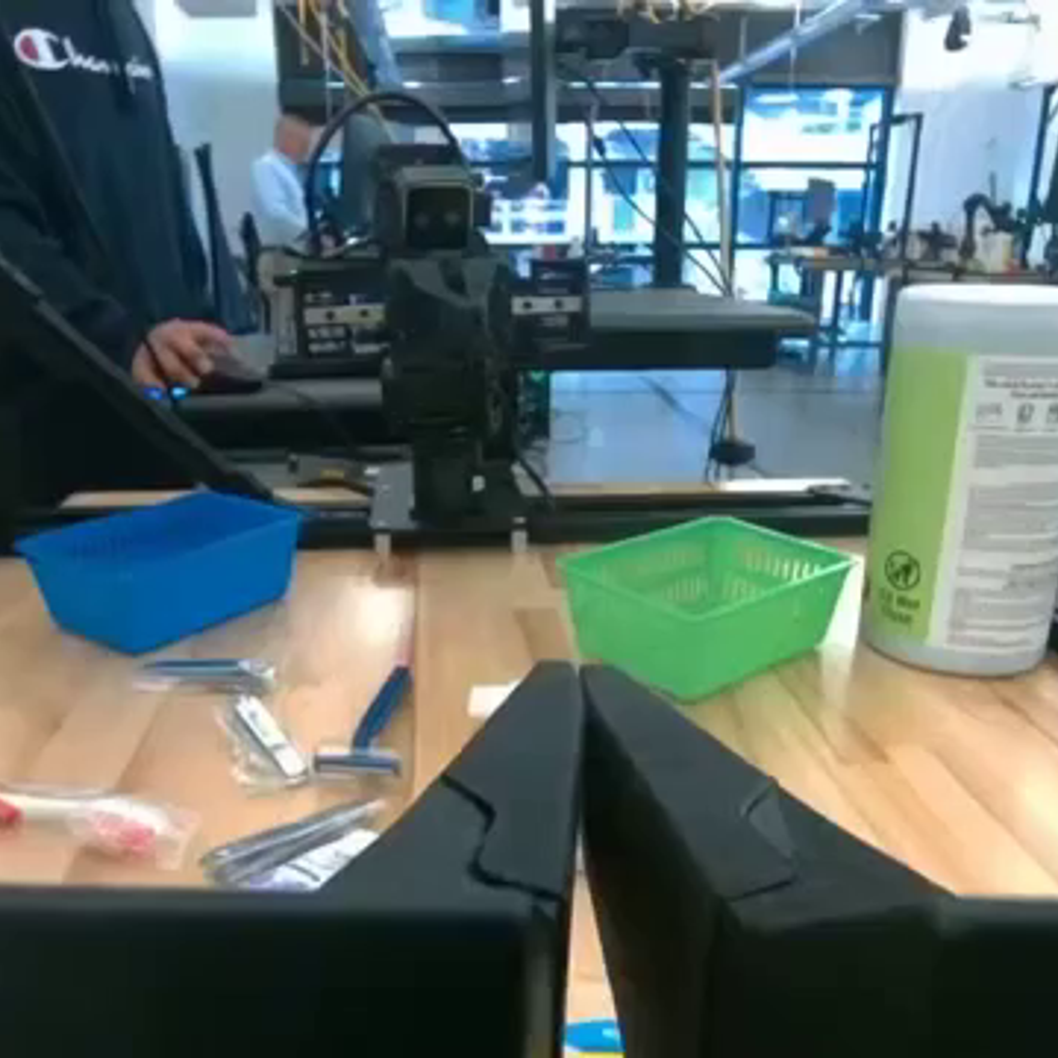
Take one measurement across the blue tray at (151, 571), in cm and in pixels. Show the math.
Actual size ~ 15.7 cm
Opposite edges: (47, 604), (295, 541)
Apparent size = sqrt((295 - 47)**2 + (604 - 541)**2) = 256 px
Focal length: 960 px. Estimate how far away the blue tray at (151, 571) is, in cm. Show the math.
Depth = focal length * actual size / apparent size = 960 * 15.7 / 256 = 58.9 cm
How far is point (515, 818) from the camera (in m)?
0.068
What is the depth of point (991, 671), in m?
0.539
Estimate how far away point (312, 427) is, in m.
1.059
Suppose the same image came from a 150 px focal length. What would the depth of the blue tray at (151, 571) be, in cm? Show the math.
Depth = focal length * actual size / apparent size = 150 * 15.7 / 256 = 9.2 cm
